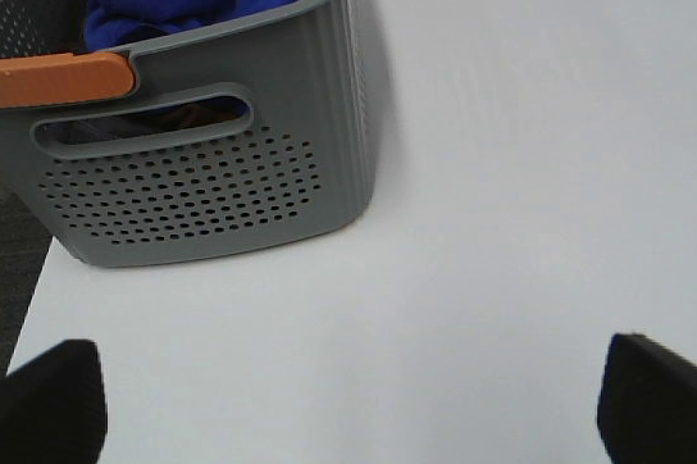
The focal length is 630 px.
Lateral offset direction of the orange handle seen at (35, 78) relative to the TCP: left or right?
Left.
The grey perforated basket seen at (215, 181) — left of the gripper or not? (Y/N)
Y.
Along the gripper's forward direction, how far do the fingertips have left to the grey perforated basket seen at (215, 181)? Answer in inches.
10.8in.
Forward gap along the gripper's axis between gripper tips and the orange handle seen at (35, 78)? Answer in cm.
21.5cm.
